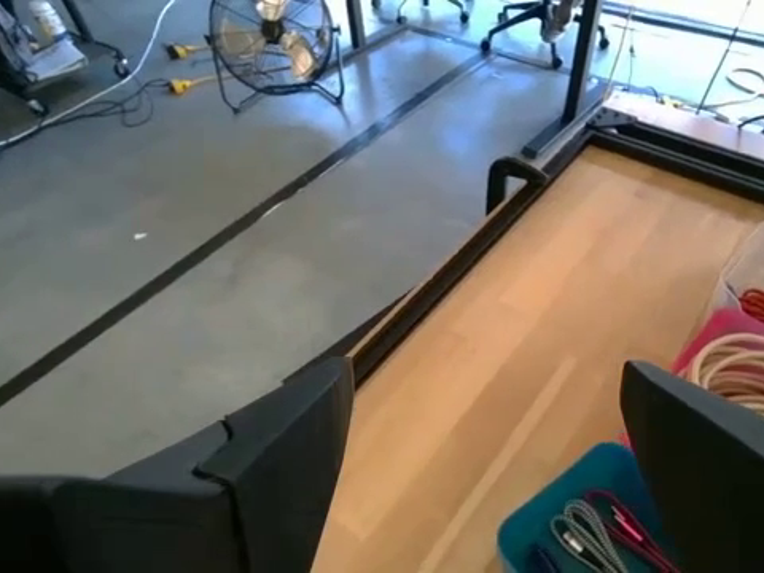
the teal bin at pixel x=604, y=470 forward distance from tips along the approach axis = 23.7 cm.
required lateral move for the teal bin at pixel x=604, y=470 = Right.
the teal bin at pixel x=604, y=470 vert. offset from the gripper axis, wrist cam = Down: 21.5 cm.
